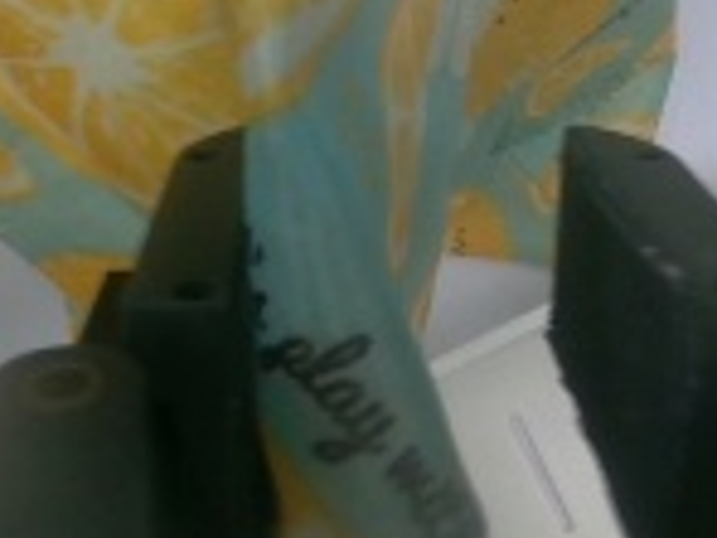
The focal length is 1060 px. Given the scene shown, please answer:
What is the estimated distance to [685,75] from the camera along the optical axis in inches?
12.28

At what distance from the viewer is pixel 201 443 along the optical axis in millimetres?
79

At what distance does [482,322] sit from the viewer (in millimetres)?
312

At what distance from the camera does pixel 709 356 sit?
75 millimetres

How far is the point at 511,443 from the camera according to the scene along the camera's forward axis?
309mm

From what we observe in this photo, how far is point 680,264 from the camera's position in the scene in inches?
3.11

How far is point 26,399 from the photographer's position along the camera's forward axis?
0.232 feet

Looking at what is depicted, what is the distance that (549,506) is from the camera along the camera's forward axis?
308mm

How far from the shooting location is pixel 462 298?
1.024 ft
